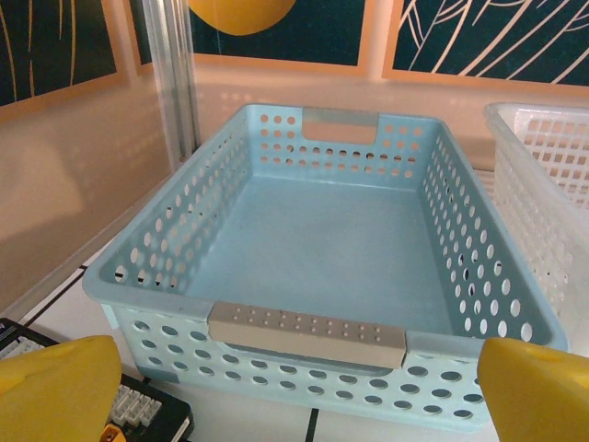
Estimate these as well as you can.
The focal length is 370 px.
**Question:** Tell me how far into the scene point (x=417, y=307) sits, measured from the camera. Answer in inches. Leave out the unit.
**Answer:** 10.3

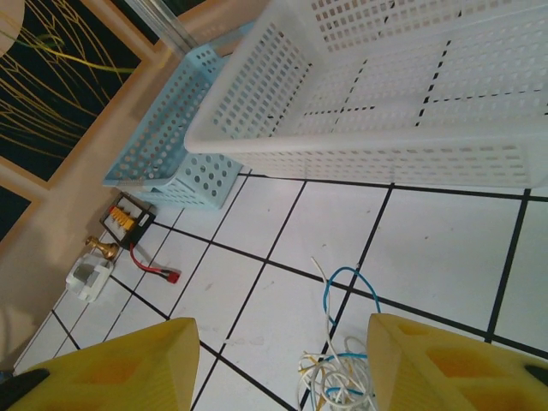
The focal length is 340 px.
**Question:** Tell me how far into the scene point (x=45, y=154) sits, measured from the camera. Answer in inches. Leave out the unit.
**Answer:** 23.9

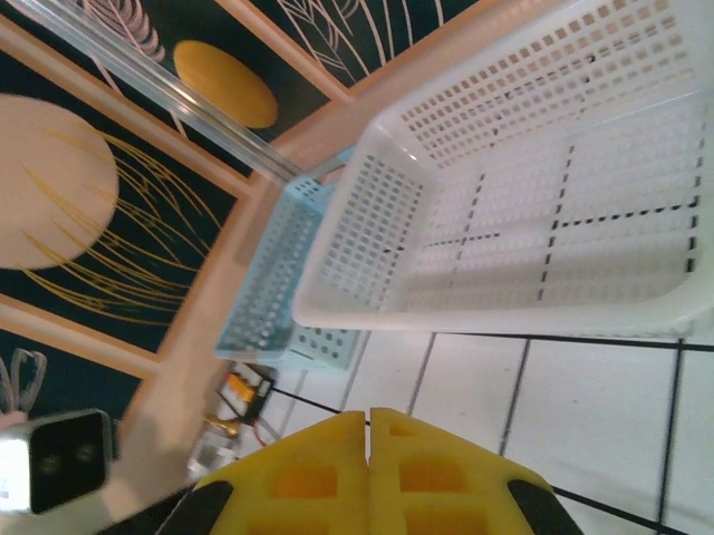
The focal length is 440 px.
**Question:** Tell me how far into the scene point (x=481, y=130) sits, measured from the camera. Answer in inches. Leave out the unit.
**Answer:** 17.6

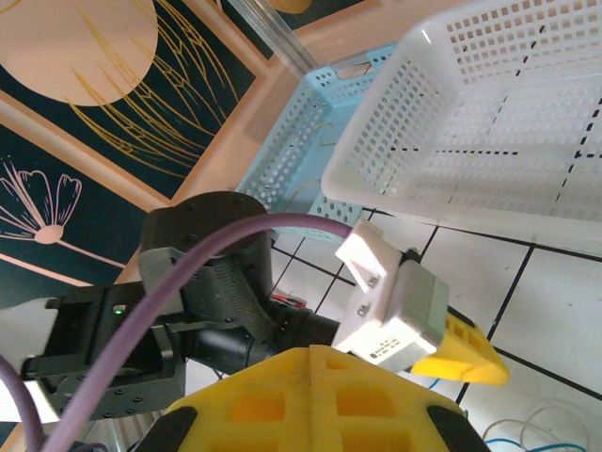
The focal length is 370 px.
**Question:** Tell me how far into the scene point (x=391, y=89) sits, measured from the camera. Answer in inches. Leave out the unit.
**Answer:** 17.6

